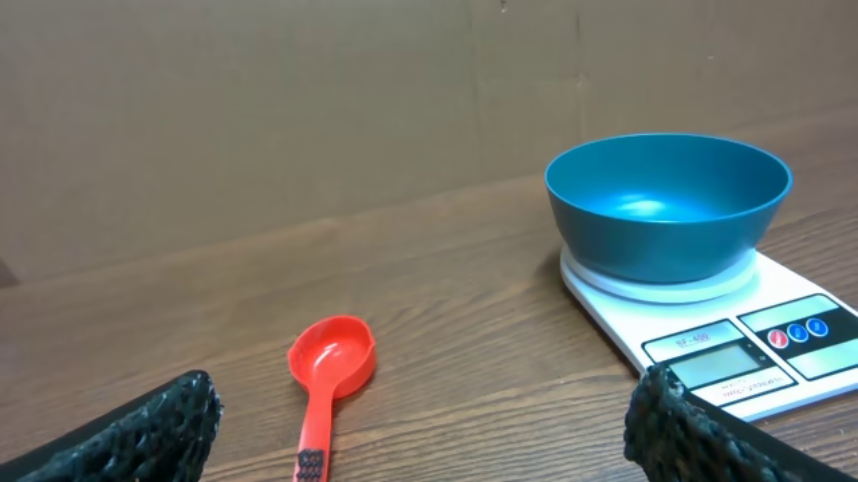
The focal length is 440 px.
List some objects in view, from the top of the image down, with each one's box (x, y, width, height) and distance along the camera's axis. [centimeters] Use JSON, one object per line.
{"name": "blue bowl", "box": [546, 133, 246, 150], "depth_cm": 40.0}
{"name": "white digital kitchen scale", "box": [560, 248, 298, 174], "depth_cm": 28.1}
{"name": "red spoon", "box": [288, 316, 87, 166], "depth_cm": 33.9}

